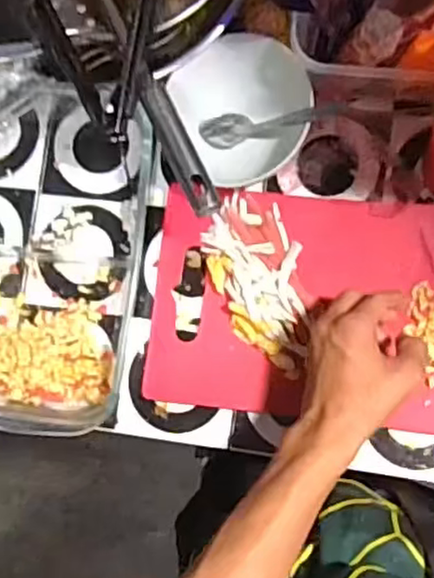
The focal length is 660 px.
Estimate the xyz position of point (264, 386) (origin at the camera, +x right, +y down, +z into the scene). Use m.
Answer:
(0.040, 0.082, 0.549)

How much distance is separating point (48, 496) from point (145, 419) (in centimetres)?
94.4

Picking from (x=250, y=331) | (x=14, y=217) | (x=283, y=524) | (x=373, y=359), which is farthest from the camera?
(x=14, y=217)

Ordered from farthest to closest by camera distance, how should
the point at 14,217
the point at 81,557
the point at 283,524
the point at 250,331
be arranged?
the point at 81,557, the point at 14,217, the point at 250,331, the point at 283,524

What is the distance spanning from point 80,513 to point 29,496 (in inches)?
4.52

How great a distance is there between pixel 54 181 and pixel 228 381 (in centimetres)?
23.8

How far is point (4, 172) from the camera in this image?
0.61m

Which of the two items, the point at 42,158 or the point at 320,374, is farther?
the point at 42,158

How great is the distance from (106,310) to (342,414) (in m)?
0.24

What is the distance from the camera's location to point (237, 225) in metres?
0.55

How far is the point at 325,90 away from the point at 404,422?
274 millimetres

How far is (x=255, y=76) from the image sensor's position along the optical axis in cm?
55.0

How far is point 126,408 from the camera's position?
569mm

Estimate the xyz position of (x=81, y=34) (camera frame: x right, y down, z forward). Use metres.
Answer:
(-0.104, -0.196, 0.526)

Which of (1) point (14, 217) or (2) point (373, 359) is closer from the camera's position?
(2) point (373, 359)

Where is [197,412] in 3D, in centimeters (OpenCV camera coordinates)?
(-1.6, 10.6, 56.1)

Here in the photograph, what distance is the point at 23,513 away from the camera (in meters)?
1.39

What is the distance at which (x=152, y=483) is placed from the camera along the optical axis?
1.43 meters

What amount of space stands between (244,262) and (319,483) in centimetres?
20.3

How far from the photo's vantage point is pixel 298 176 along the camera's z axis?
1.848 feet

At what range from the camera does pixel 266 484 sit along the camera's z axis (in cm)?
41.3

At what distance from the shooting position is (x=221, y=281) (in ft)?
1.83

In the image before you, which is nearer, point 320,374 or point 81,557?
point 320,374
